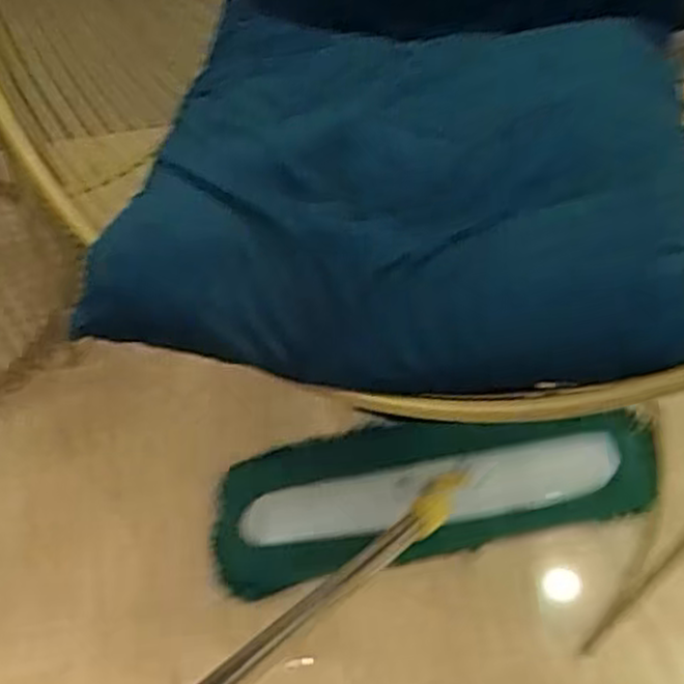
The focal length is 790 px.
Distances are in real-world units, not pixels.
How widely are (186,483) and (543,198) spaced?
0.523 m

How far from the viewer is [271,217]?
21.63 inches

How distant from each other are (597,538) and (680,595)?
9.5cm

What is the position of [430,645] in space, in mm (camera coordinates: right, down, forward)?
(85, 289, 773)

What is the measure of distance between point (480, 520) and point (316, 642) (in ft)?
0.690

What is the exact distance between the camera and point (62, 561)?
2.801 ft

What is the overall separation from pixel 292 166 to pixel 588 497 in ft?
1.675

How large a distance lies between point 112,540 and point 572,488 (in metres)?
0.495

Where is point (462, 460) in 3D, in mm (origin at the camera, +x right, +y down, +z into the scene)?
(131, 128, 862)

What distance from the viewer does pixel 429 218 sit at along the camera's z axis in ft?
1.745

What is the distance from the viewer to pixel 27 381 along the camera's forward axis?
947 mm

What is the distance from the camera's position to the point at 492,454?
0.870 meters

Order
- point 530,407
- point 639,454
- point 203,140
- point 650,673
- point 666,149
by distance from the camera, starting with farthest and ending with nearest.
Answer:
point 639,454
point 650,673
point 203,140
point 666,149
point 530,407

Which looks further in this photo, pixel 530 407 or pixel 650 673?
pixel 650 673

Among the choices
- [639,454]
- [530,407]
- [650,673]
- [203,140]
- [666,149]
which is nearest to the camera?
[530,407]

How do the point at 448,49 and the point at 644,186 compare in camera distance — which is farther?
the point at 448,49

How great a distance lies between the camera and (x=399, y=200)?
0.538m

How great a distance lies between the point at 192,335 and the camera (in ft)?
1.702

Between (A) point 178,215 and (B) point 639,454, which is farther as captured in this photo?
(B) point 639,454

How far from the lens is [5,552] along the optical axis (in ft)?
2.821

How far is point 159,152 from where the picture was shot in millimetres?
641

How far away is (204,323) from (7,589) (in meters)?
0.500

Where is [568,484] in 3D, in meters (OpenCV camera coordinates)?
(0.244, 0.153, 0.861)
